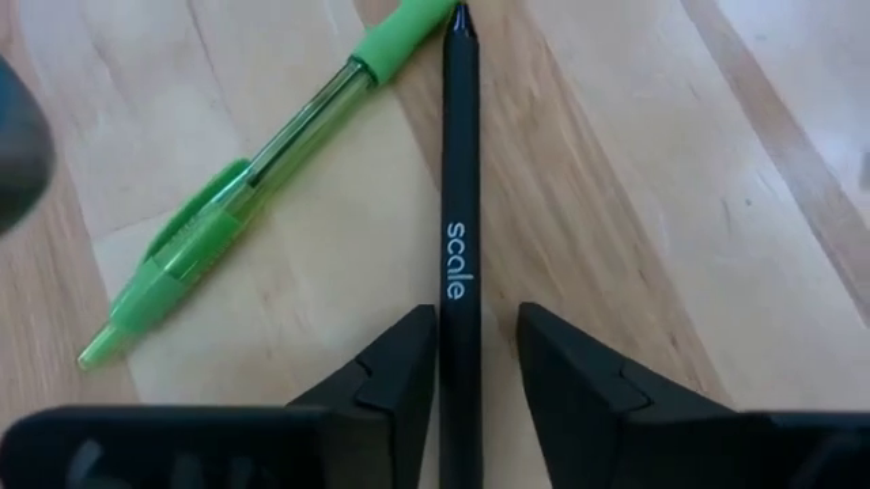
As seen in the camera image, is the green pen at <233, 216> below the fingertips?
No.
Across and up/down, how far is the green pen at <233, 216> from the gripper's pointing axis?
6.0 centimetres left, 2.6 centimetres up.
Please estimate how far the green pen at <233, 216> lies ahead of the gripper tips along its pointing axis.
0.7 centimetres.
